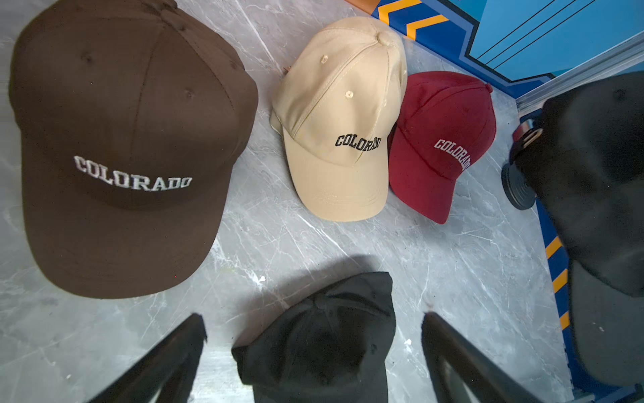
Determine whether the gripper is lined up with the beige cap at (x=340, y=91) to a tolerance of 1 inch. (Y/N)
N
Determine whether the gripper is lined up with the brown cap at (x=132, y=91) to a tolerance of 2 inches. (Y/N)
N
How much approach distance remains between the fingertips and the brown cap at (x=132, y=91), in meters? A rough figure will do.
About 0.10 meters, forward only.
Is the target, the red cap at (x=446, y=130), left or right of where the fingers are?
Right, no doubt.
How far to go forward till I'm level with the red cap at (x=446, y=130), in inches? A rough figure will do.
About 12 inches, forward only.
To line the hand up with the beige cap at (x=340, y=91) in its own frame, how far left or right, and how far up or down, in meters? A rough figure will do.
Go 0.03 meters to the right and 0.07 meters up.
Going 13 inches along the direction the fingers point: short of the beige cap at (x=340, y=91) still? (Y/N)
N
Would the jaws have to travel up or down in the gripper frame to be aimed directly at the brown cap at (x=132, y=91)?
It's up in the gripper's frame.
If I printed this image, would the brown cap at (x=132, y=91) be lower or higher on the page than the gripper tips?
The brown cap at (x=132, y=91) is higher in the image.
